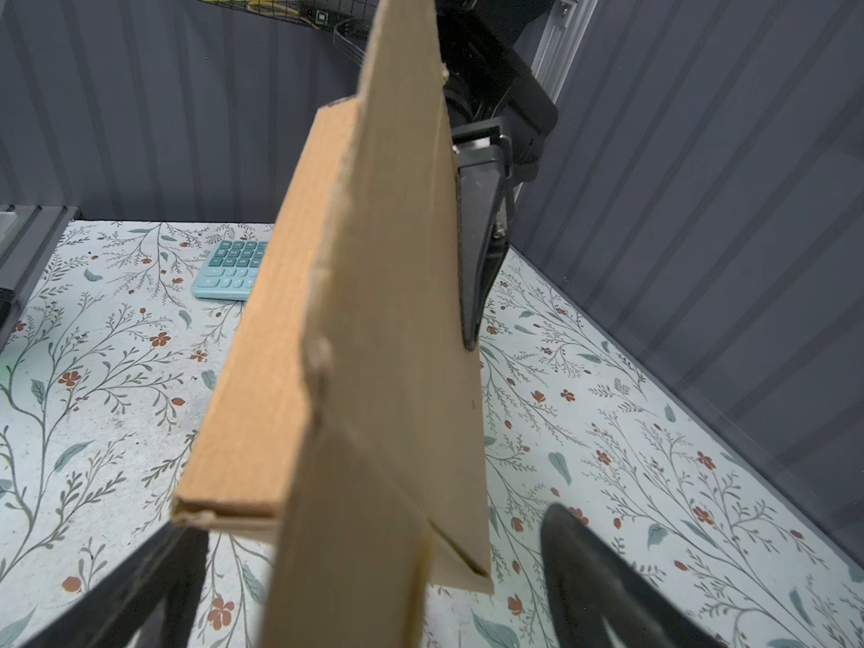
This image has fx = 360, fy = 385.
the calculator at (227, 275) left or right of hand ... left
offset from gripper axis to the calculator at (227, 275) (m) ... left 0.189, then down 0.067
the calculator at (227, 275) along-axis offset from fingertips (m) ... 0.356
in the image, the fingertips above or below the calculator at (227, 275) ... below
